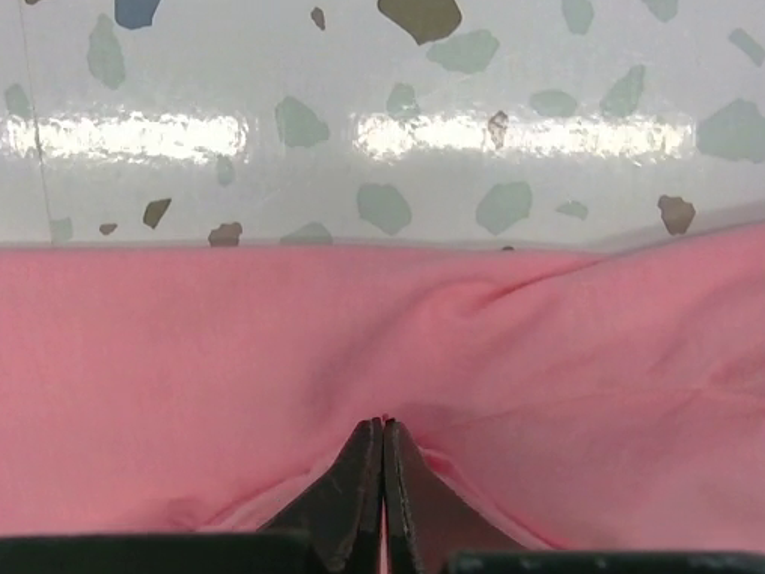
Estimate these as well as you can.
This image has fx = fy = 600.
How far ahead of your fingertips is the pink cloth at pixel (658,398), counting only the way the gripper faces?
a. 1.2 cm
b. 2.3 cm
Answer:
a
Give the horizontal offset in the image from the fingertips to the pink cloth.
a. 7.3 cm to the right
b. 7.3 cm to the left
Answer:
a
